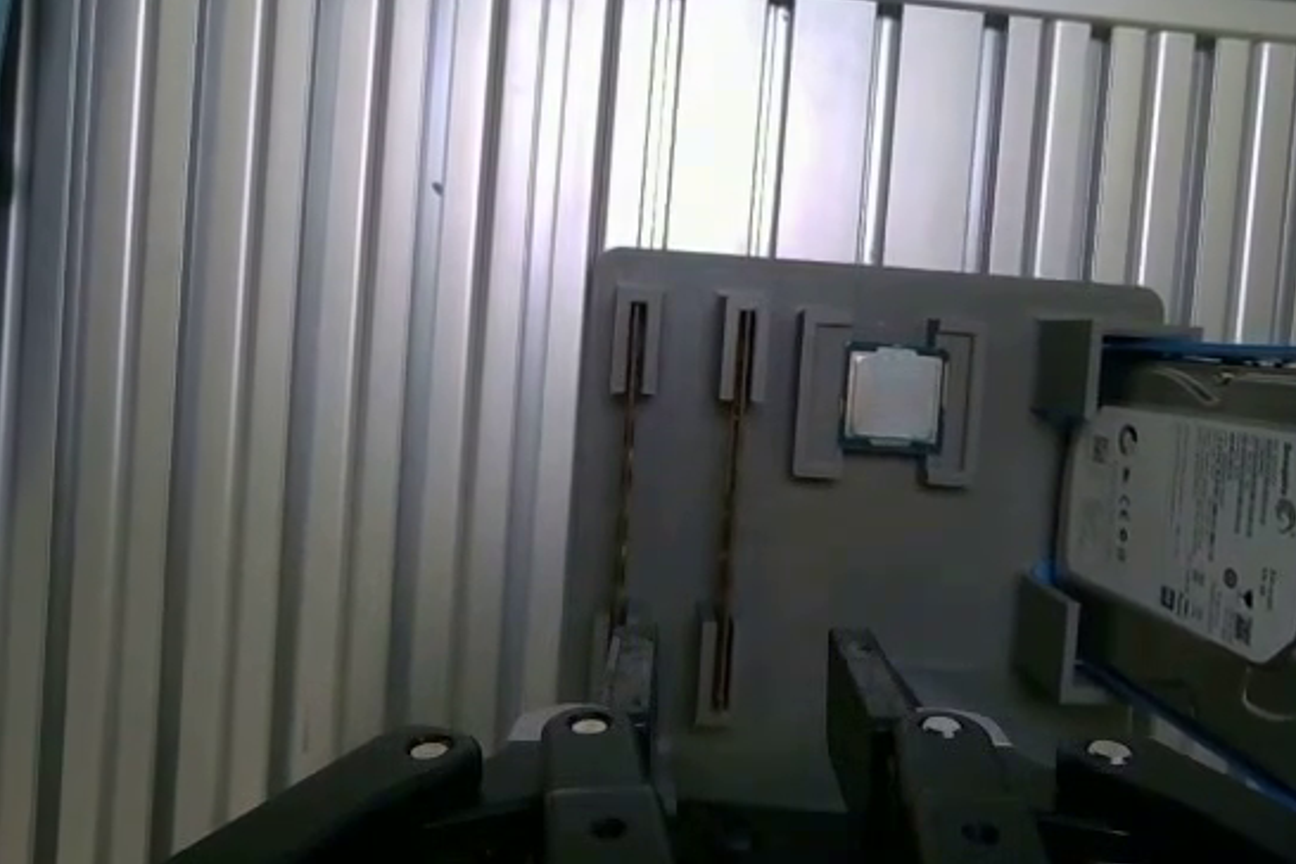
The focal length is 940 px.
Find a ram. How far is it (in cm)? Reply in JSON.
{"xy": [729, 502], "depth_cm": 32.7}
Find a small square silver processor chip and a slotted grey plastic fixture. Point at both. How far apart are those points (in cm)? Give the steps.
Small square silver processor chip: at (888, 395), depth ≈ 32.2 cm
Slotted grey plastic fixture: at (677, 295), depth ≈ 32.7 cm
Offset across the image ≈ 8.0 cm
Depth offset = 32.7 − 32.2 = 0.5 cm
Total distance = √(offset across the image² + depth offset²) = √(8.0² + 0.5²) = 8.0 cm
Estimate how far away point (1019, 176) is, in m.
0.34
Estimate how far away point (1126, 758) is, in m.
0.11
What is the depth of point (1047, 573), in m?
0.34
